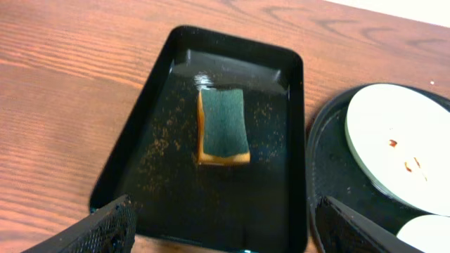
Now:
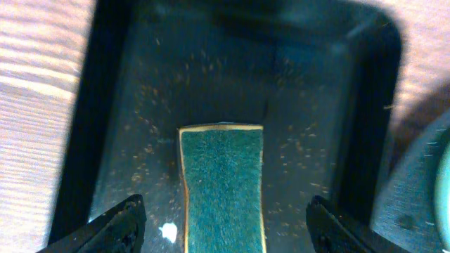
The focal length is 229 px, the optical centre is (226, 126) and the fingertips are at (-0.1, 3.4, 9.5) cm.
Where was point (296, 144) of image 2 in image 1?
[262, 111]
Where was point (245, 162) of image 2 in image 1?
[234, 102]
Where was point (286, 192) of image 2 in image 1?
[259, 135]
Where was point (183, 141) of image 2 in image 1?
[202, 92]
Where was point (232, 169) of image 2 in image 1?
[227, 105]
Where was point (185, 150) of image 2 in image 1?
[203, 94]
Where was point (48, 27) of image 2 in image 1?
[130, 57]
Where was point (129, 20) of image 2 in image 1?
[175, 54]
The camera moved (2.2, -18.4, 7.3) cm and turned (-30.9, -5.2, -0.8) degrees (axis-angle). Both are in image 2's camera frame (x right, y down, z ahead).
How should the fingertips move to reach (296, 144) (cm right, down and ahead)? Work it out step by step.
Same point in image 1: (262, 111)
Lens distortion: small
Without the rotation = (262, 111) rotated by (30.9, 5.2, 0.8) degrees = (296, -34)
Parallax in y = -34 - 144 = -178 px
Pixels from centre = -34 - 126 = -160 px
Depth = (focal length * move down - pixels from centre * move ahead) / parallax = (229 * (-18.4) - (-160) * 7.3) / (-178) = (-4213.6 - (-1168)) / (-178) = -3045.6 / (-178) = 17.1 cm
Right of the camera = (x - centre x) * depth / focal length = (296 - 226) * 17.1 / 229 = 5.2 cm
Down from the camera = (y - centre y) * depth / focal length = (144 - 126) * 17.1 / 229 = 1.3 cm
From the fingertips = (right, down, depth) - fingertips = (5.2, 1.3, 17.1) - (-0.1, 3.4, 9.5) = (5.3, -2.1, 7.6) cm
Would the fingertips close on that exact spot? no
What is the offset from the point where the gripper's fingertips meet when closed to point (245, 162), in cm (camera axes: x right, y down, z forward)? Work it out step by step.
Same point in image 1: (234, 102)
Lens distortion: small
Without the rotation = (234, 102) rotated by (30.9, 5.2, 0.8) degrees = (262, -47)
Parallax in y = -47 - 162 = -209 px
Pixels from centre = -47 - 126 = -173 px
Depth = (focal length * move down - pixels from centre * move ahead) / parallax = (229 * (-18.4) - (-173) * 7.3) / (-209) = (-4213.6 - (-1262.9)) / (-209) = -2950.7 / (-209) = 14.1 cm
Right of the camera = (x - centre x) * depth / focal length = (245 - 226) * 14.1 / 229 = 1.2 cm
Down from the camera = (y - centre y) * depth / focal length = (162 - 126) * 14.1 / 229 = 2.2 cm
From the fingertips = (right, down, depth) - fingertips = (1.2, 2.2, 14.1) - (-0.1, 3.4, 9.5) = (1.3, -1.2, 4.6) cm
Would the fingertips close on that exact spot? no
